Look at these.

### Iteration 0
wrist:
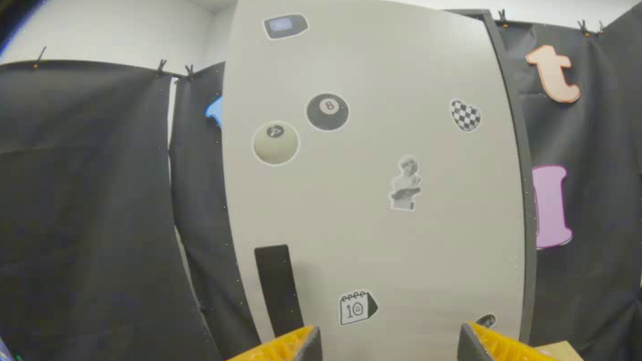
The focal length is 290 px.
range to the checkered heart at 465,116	0.33 m
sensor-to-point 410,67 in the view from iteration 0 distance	0.32 m
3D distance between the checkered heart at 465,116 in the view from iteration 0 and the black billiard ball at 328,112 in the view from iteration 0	0.18 m

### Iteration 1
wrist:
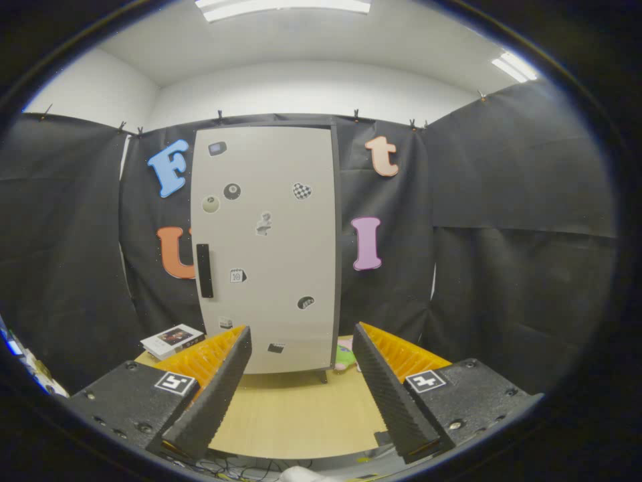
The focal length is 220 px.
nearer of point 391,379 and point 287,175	point 391,379
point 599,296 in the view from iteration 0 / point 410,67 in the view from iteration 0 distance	1.15 m
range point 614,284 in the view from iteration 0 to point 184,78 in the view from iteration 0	2.18 m
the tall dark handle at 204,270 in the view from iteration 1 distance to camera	0.48 m
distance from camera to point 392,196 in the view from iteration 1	1.15 m
